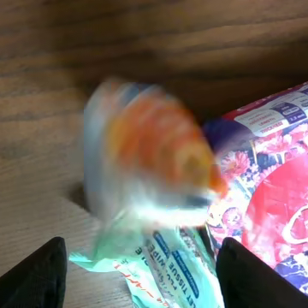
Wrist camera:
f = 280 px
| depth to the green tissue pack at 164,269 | 141 millimetres |
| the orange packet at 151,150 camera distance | 146 millimetres |
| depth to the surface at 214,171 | 127 millimetres |
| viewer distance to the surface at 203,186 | 130 millimetres |
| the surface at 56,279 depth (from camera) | 88 millimetres |
